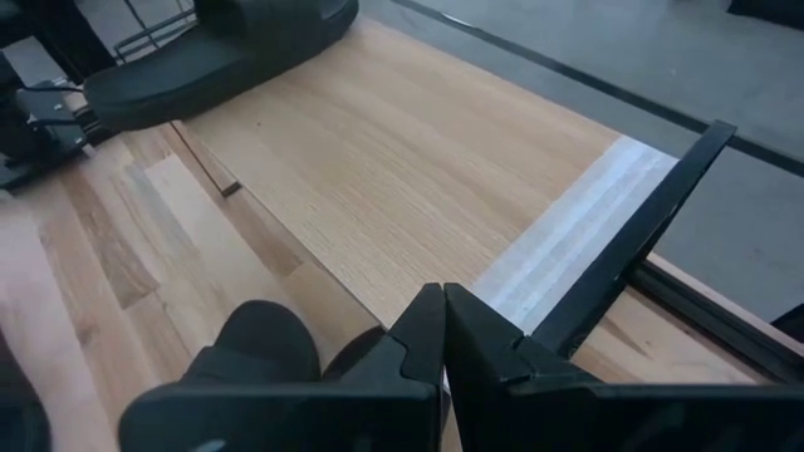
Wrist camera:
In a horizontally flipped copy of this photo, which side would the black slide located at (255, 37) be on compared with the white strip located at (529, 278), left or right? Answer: right
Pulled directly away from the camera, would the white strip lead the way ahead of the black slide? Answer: no
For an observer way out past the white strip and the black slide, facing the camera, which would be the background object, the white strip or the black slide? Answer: the white strip
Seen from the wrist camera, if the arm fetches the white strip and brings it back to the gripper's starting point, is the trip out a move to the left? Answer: no
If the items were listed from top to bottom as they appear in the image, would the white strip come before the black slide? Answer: no
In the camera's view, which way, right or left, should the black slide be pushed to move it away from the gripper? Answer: left
